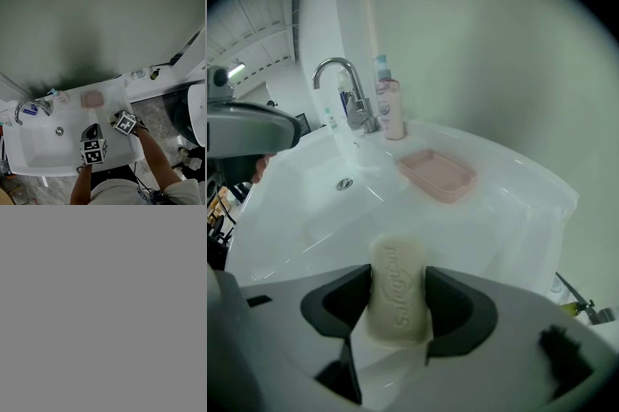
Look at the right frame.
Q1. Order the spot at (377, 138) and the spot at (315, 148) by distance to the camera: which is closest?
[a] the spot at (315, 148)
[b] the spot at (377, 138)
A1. b

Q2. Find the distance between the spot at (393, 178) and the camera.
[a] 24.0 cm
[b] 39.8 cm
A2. a

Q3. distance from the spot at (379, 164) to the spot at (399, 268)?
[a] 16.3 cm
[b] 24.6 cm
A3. b

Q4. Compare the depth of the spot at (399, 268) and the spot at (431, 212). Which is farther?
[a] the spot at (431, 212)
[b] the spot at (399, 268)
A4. a

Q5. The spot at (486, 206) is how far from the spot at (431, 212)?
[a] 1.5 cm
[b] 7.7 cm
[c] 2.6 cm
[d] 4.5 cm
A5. b

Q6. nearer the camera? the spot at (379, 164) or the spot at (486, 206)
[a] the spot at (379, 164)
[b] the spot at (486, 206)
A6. b

